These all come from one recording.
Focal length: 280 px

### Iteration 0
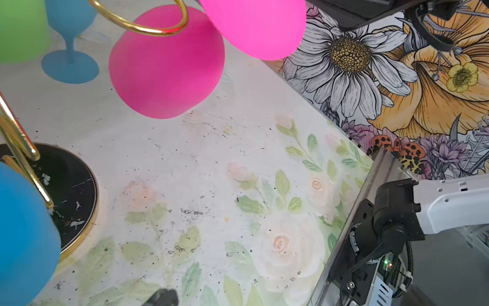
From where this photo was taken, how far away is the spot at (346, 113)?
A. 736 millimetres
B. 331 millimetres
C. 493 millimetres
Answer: A.
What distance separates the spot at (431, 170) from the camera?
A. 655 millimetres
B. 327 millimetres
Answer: A.
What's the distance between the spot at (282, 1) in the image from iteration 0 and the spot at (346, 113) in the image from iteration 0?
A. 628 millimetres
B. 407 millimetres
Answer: A.
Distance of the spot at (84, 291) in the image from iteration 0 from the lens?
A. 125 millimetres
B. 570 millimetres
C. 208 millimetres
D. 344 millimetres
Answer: D.

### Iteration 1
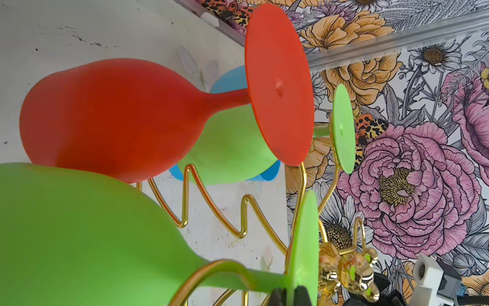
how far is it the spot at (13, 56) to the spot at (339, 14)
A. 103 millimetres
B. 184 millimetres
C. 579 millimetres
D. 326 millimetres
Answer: C.
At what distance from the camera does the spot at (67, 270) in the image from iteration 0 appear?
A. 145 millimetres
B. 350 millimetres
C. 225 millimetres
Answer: B.

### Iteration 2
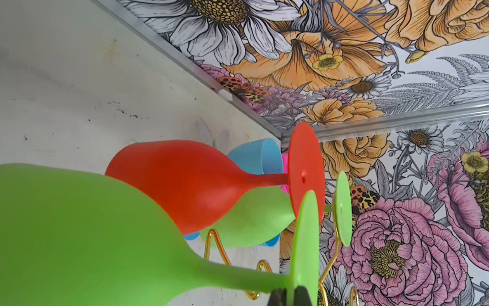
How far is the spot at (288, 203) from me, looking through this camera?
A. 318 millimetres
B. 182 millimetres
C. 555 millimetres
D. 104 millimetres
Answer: A.
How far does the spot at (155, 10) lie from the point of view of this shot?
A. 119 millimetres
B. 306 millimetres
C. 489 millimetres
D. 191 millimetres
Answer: C.

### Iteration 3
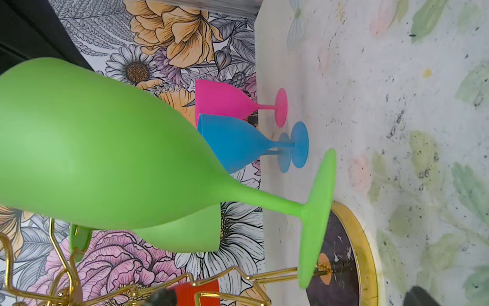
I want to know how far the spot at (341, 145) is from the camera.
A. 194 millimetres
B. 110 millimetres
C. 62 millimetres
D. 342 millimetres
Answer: D.
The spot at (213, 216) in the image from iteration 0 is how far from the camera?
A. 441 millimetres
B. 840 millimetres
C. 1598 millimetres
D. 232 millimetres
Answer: A.
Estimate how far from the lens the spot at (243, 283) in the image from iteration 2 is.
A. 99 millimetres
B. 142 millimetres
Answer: A.
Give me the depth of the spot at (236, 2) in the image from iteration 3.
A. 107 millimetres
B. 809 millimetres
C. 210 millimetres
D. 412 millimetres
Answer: B.
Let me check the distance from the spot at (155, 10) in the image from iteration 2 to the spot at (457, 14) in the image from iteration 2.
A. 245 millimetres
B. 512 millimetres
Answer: B.
